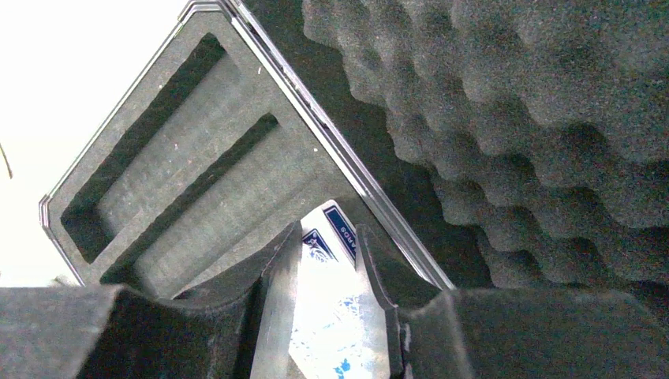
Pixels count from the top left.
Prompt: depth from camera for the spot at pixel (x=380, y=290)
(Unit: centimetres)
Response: 7.7 cm

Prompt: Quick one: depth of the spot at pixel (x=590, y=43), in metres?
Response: 0.074 m

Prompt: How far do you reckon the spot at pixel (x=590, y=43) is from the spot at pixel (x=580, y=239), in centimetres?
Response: 6.2 cm

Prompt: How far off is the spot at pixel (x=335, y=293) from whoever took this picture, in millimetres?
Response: 157 mm

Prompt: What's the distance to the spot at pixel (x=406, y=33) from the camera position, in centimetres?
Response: 11.7 cm

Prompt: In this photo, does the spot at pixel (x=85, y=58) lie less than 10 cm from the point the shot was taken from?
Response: no

